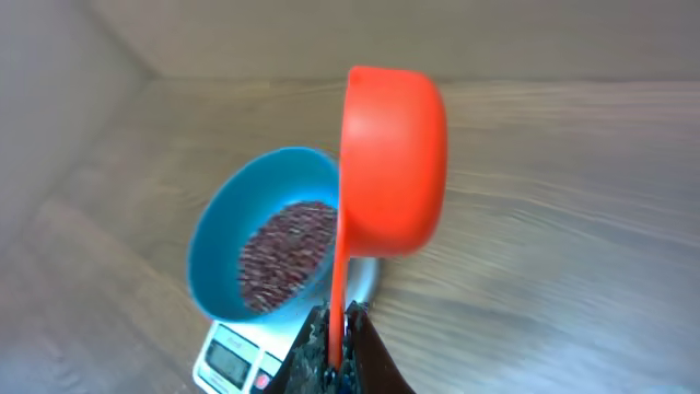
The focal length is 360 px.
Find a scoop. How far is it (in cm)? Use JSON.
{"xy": [394, 164], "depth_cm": 8.7}
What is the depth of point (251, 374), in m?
0.33
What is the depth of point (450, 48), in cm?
40.9
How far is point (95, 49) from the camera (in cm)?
83.4
